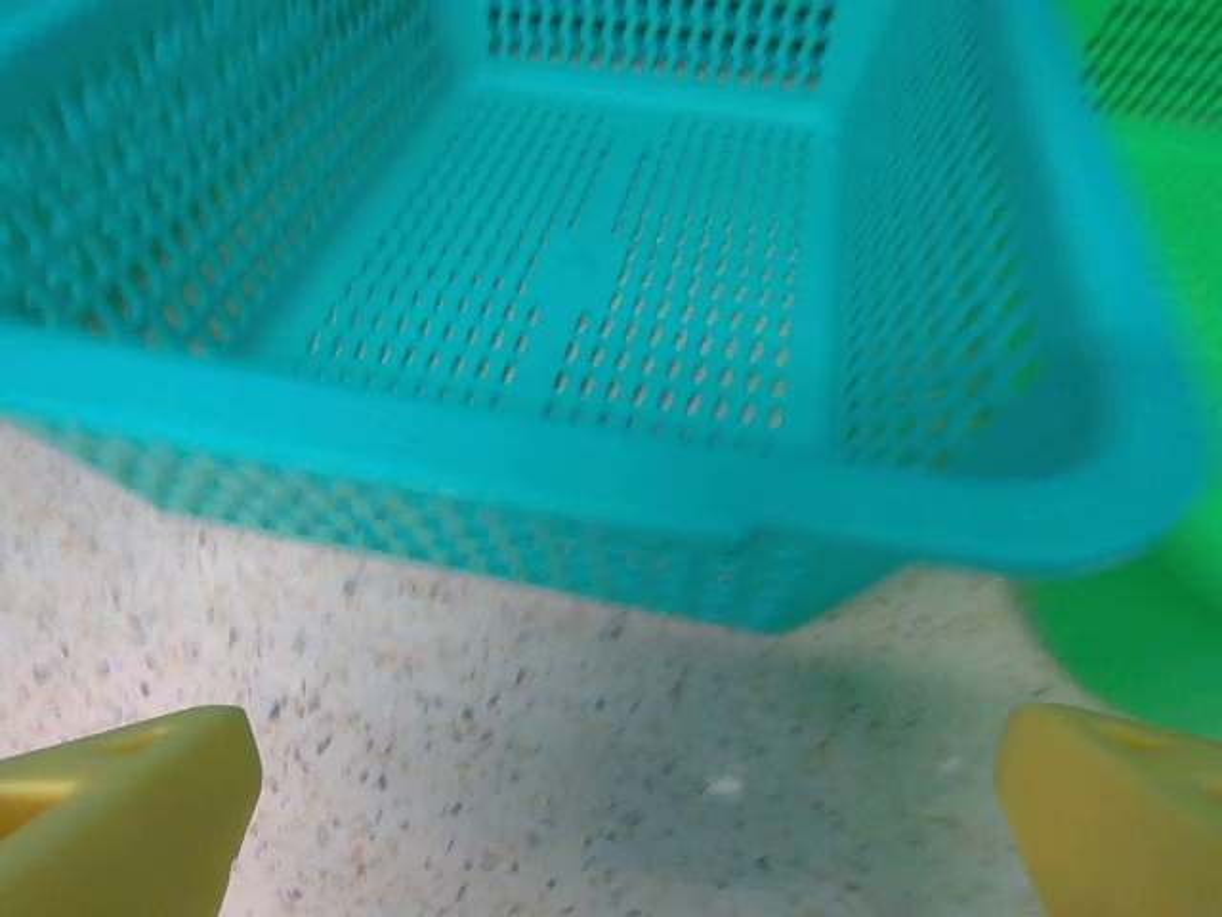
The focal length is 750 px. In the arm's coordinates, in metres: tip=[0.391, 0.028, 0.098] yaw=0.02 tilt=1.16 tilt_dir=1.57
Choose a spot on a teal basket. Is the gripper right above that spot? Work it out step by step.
Teal basket: at (715, 310)
Going straight down, the gripper lands at: (606, 890)
Error right in the picture ≈ 0.039 m
Error up in the picture ≈ 0.187 m
Picture right, in the arm's axes = (cos(yaw), sin(yaw)) = (cos(0.02), sin(0.02)) = (1.000, 0.020)
Picture up, in the arm's axes = (-sin(yaw), cos(yaw)) = (-0.020, 1.000)
Move = error right * picture right + error up * picture up = 0.039 * (1.000, 0.020) + 0.187 * (-0.020, 1.000) = (0.035, 0.188) m
New position = tip + move = (0.391, 0.028) + (0.035, 0.188) = (0.426, 0.216) m
Distance to move = sqrt(0.035^2 + 0.188^2) = 0.191 m
Lined up (within 0.02 m)? 0.191 >= 0.02, so no
